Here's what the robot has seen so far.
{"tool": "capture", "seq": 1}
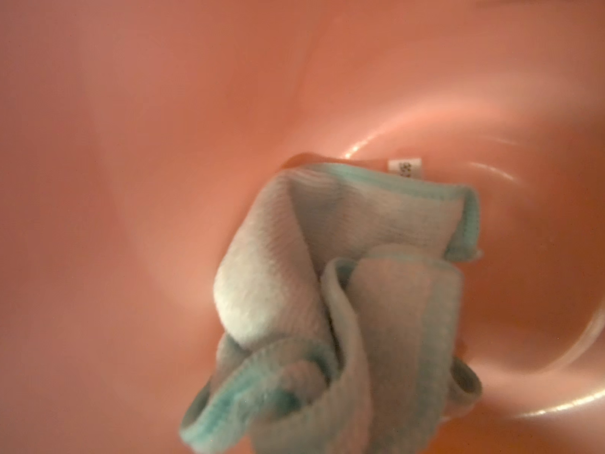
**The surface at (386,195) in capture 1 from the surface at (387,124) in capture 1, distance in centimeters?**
~2.9cm

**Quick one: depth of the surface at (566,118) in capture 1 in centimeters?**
~7.8cm

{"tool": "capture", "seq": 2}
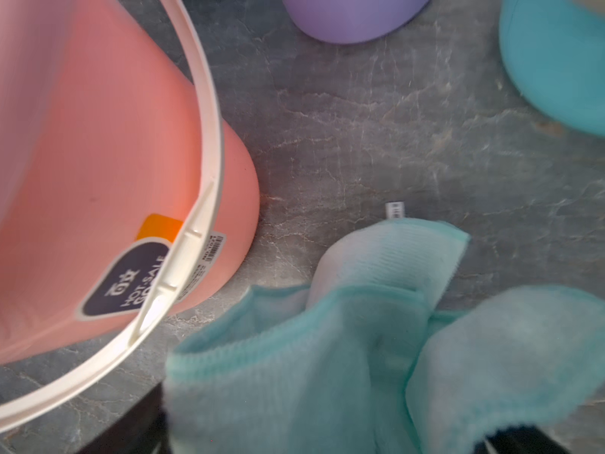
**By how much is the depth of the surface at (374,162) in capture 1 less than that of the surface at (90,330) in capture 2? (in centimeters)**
2.2cm

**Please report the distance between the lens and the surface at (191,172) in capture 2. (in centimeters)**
~12.7cm

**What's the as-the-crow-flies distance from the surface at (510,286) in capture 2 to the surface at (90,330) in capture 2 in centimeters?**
~24.7cm

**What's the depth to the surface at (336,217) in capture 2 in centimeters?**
~21.3cm

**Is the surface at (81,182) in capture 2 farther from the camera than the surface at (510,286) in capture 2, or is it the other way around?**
the surface at (510,286) in capture 2

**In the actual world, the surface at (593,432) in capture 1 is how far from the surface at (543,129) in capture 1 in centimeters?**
~10.7cm

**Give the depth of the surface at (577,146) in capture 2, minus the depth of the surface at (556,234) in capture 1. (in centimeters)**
7.7cm

